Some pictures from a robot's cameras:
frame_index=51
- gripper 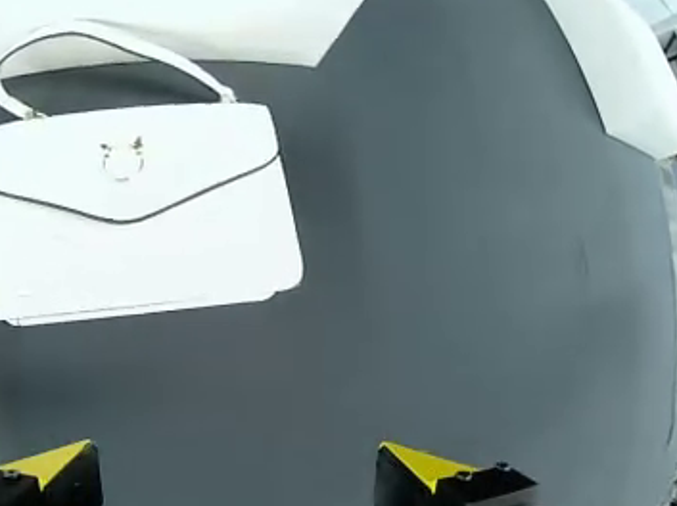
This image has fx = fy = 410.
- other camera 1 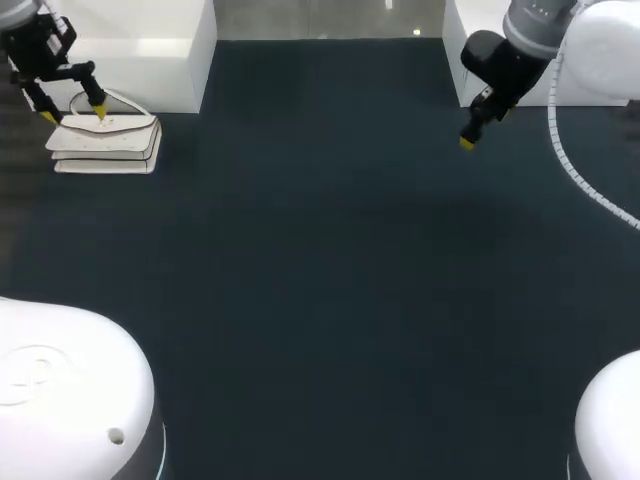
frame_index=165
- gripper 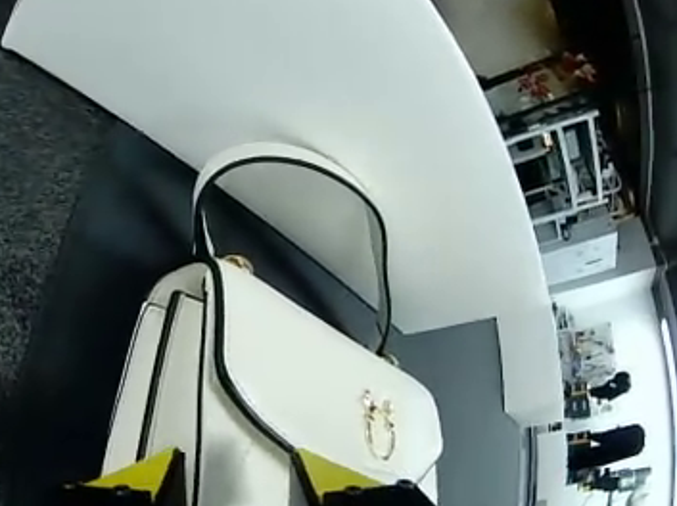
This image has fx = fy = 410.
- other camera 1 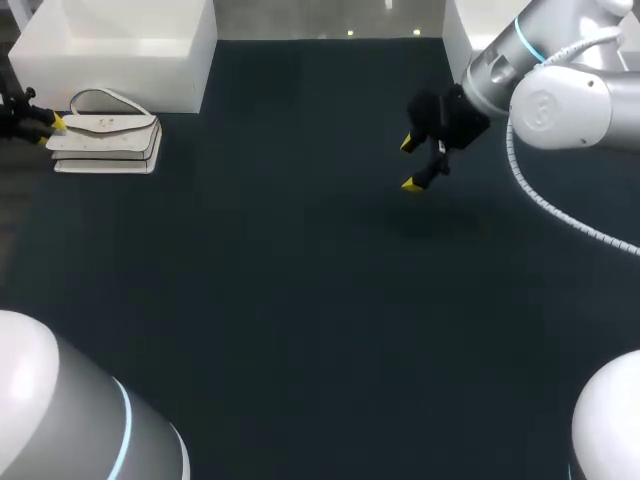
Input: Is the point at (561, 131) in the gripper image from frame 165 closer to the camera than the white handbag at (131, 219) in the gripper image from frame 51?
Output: No.
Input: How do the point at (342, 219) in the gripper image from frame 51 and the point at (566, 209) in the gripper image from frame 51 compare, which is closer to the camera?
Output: The point at (342, 219) in the gripper image from frame 51.
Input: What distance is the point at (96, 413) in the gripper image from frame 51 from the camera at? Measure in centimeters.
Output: Approximately 22.9 cm.
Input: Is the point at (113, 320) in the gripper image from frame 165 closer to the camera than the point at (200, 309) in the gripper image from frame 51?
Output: Yes.
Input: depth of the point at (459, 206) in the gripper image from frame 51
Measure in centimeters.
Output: Approximately 40.1 cm.
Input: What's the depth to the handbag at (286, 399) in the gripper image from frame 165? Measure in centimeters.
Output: Approximately 12.9 cm.
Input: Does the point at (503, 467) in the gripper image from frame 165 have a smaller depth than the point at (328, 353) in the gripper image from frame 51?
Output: No.
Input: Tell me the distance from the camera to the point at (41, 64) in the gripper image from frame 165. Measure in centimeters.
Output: Approximately 14.1 cm.
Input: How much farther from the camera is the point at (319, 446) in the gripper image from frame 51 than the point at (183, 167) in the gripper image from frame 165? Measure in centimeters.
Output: 8.9 cm.
